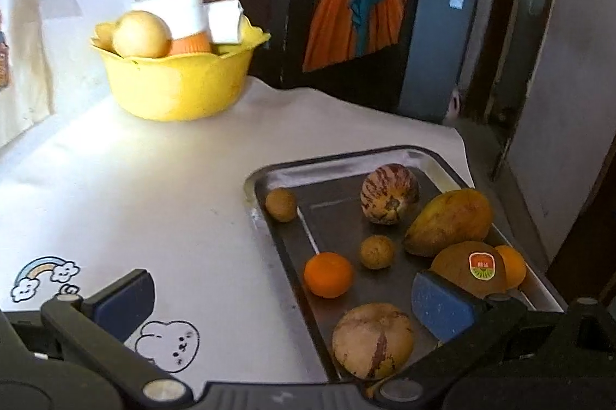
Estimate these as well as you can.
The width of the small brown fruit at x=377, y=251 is 2.6cm.
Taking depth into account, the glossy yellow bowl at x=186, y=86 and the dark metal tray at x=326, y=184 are 17.8cm apart.
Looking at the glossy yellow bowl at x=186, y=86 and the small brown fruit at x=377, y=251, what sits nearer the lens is the small brown fruit.
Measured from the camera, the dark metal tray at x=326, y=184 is 37.0cm away.
